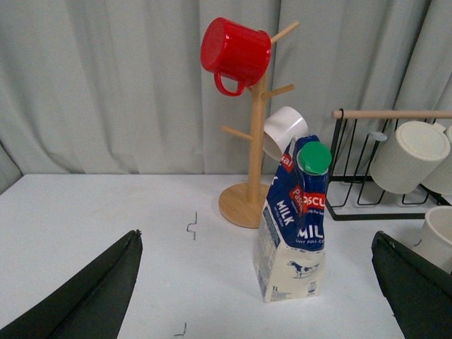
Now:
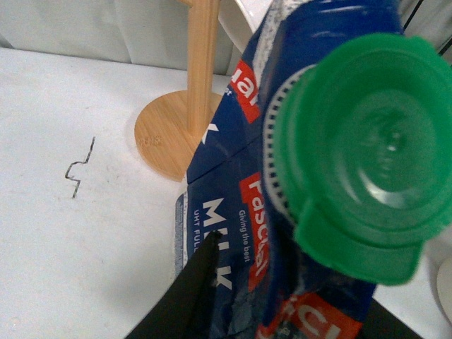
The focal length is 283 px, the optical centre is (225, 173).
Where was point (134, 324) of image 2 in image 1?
[243, 291]
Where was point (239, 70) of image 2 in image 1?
[283, 156]
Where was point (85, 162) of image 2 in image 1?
[195, 223]
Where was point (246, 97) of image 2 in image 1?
[287, 164]
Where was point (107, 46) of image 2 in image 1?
[194, 165]
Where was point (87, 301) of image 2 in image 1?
[216, 282]
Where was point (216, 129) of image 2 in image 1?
[277, 178]
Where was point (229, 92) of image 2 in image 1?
[280, 164]
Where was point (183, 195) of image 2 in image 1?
[266, 206]
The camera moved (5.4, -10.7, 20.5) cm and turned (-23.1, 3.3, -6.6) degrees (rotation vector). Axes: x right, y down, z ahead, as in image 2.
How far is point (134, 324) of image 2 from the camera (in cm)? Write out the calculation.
In image 1: (243, 291)
Lens distortion: small
Without the rotation = (243, 291) rotated by (23.1, -3.3, 6.6) degrees = (219, 171)
Disparity in y = 171 - 324 = -153 px
Pixels from centre = 171 - 173 = -2 px
Depth = (focal length * move down - pixels from centre * move ahead) / disparity = (283 * (-10.7) - (-2) * 20.5) / (-153) = (-3028.1 - (-41)) / (-153) = -2987.1 / (-153) = 19.5 cm
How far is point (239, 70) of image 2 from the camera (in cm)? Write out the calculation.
In image 1: (283, 156)
Lens distortion: small
Without the rotation = (283, 156) rotated by (23.1, -3.3, 6.6) degrees = (280, 40)
Disparity in x = 280 - 239 = 41 px
Pixels from centre = 280 - 225 = 55 px
Depth = (focal length * move right - pixels from centre * move ahead) / disparity = (283 * 5.4 - 55 * 20.5) / 41 = (1528.2 - 1127.5) / 41 = 400.7 / 41 = 9.8 cm
